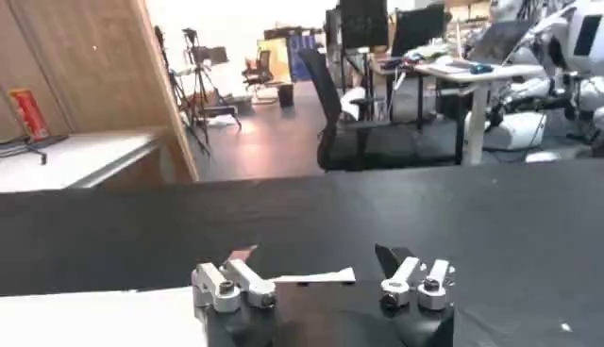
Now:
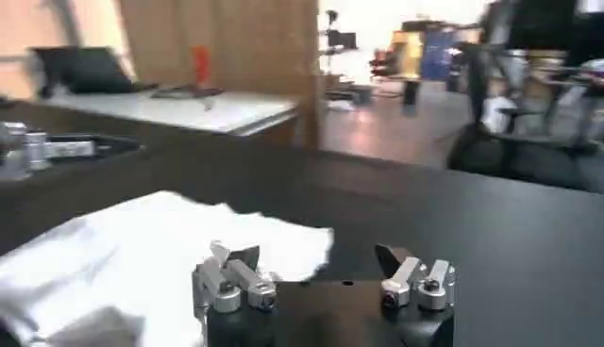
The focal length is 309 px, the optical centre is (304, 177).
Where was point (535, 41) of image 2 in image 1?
[364, 39]
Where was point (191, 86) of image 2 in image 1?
[21, 138]
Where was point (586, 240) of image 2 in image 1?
[373, 218]
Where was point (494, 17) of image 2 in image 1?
[333, 21]
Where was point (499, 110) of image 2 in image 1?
[352, 102]
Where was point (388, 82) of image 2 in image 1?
[264, 89]
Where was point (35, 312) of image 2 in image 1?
out of view
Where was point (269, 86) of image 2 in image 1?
[123, 121]
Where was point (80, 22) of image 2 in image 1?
out of view
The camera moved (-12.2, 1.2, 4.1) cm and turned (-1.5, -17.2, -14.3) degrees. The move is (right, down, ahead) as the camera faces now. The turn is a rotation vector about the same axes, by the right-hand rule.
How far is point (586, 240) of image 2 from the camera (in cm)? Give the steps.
Match in image 1: (373, 218)
Lens distortion: small
Corrected for the turn = (373, 218) rotated by (1.5, 17.2, 14.3) degrees = (466, 244)
Shift in x = 466 - 586 = -120 px
Pixels from centre = 466 - 304 = 162 px
Depth = (focal length * move right - pixels from centre * move ahead) / shift = (309 * (-12.2) - 162 * 4.1) / (-120) = (-3769.8 - 664.2) / (-120) = -4434 / (-120) = 37.0 cm
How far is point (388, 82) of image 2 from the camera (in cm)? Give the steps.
Match in image 1: (264, 89)
Lens distortion: small
Corrected for the turn = (264, 89) rotated by (1.5, 17.2, 14.3) degrees = (381, 83)
Shift in x = 381 - 388 = -7 px, too small to triangulate
Depth: about 571.7 cm
